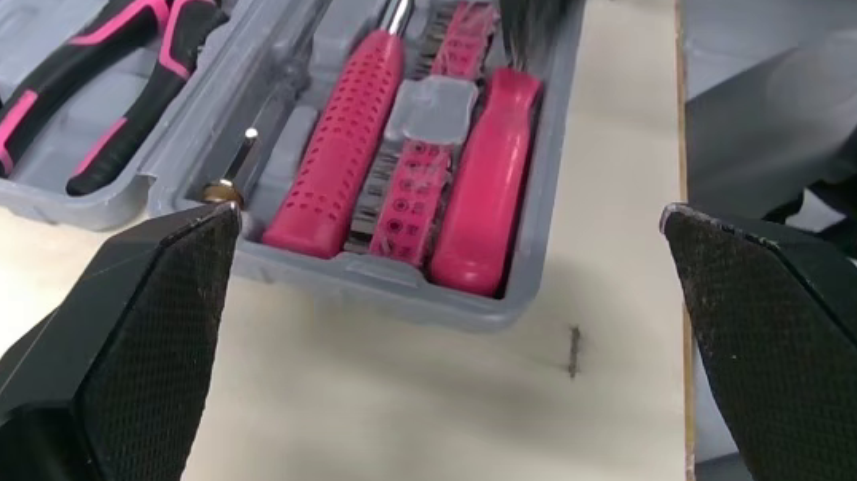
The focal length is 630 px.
* **breadth of the pink-handled driver:** 2.2 cm
* **the pink-handled driver camera depth:** 20.3 cm
* **depth at the pink-grip hammer:** 21.7 cm
